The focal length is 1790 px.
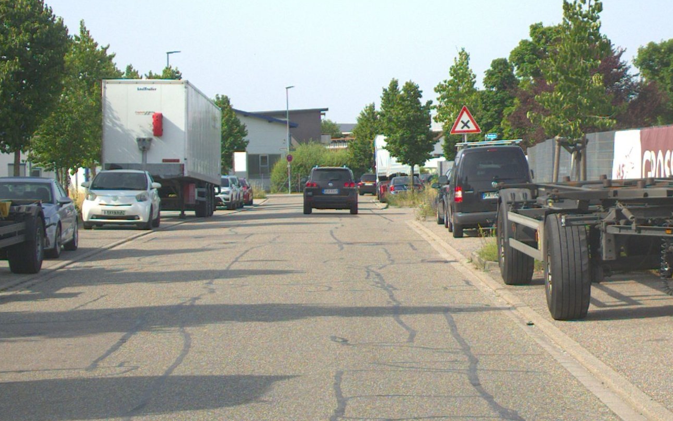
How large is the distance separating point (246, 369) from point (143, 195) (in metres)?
30.7

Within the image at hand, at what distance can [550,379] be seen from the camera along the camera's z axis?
13457mm

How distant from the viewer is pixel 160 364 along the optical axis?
1461cm

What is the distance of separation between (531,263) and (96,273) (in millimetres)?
7746

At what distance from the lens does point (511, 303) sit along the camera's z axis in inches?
810

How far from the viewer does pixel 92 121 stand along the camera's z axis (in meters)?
52.5

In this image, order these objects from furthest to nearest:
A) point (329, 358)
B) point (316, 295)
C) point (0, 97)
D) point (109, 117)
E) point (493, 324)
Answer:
point (109, 117), point (0, 97), point (316, 295), point (493, 324), point (329, 358)

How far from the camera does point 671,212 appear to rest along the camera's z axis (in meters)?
17.4

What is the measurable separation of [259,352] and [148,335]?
238 centimetres

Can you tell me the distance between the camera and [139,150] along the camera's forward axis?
53.8 metres

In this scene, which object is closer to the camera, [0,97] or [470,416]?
[470,416]

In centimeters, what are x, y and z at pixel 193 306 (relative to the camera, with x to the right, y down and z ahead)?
(-161, 108, 2036)

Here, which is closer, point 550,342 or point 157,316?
point 550,342

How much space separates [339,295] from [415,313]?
8.42ft

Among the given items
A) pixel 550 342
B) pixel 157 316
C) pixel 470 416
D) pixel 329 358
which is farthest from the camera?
pixel 157 316

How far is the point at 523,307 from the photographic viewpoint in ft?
65.6

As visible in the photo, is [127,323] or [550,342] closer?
[550,342]

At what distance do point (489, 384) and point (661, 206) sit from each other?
485 cm

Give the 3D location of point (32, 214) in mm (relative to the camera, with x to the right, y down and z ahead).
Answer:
(-4590, 61, 27273)

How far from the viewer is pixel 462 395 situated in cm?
1255

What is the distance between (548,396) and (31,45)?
3329cm

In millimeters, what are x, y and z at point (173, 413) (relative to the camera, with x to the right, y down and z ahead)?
(-1054, 1305, 11632)

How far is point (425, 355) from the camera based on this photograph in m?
15.0
